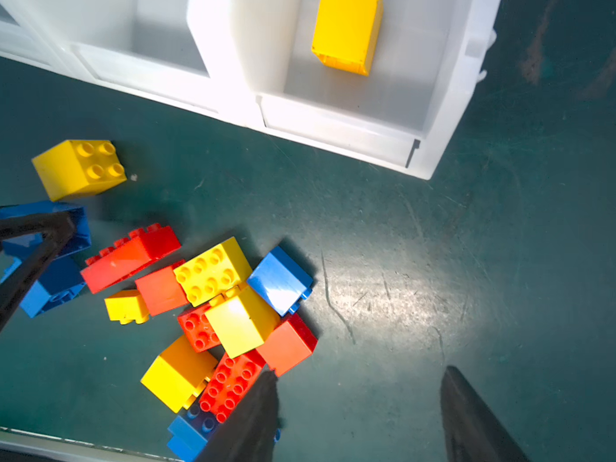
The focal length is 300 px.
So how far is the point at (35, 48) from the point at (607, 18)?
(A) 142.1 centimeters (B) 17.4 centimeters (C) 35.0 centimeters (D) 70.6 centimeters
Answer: C
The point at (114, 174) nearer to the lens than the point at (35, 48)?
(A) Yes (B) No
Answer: B
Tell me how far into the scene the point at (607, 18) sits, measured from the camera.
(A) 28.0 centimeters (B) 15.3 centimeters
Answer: B
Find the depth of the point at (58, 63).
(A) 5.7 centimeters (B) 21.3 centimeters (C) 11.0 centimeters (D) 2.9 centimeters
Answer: B
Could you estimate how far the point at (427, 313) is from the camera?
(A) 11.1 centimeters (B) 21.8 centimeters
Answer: B
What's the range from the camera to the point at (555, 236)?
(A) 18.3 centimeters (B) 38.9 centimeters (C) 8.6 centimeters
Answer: A
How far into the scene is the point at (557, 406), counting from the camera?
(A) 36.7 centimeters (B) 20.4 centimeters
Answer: B
